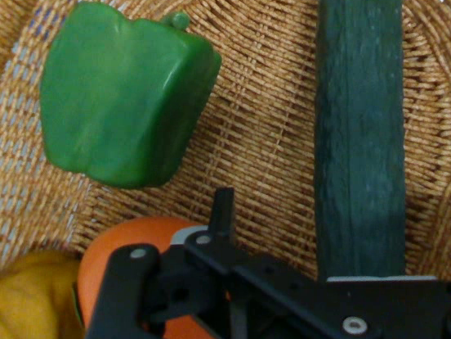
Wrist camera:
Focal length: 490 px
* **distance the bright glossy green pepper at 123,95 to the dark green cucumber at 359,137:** 9.8 centimetres
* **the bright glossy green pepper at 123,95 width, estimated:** 7.1 centimetres
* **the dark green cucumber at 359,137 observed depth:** 19.6 centimetres
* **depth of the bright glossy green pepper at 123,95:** 20.6 centimetres
